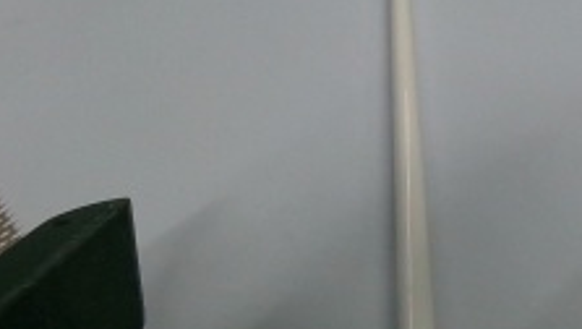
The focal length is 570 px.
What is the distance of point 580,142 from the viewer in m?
0.13

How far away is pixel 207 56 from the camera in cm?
15.7

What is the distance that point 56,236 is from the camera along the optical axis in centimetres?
7.7

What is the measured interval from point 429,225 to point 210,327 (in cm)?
5.1

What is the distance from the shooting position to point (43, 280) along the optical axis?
68 mm

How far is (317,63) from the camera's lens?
0.496 ft

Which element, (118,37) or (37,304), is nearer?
(37,304)

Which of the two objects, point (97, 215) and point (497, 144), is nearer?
point (97, 215)

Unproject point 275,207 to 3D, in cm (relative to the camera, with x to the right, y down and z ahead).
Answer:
(-0.3, 1.0, 12.9)

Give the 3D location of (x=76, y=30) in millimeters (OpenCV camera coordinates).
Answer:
(-59, -37, 167)

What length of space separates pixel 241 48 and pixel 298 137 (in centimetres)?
3.4

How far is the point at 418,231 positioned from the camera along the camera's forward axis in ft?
0.40

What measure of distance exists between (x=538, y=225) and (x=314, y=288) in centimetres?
5.1

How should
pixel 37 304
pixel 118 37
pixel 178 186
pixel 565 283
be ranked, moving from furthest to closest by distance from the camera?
pixel 118 37, pixel 178 186, pixel 565 283, pixel 37 304

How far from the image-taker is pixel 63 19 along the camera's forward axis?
0.17 metres

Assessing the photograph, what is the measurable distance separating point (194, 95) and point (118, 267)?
74 millimetres

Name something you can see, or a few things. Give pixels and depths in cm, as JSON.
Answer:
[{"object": "single white chopstick", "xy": [408, 191], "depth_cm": 12.7}]

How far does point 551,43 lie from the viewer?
0.15 m
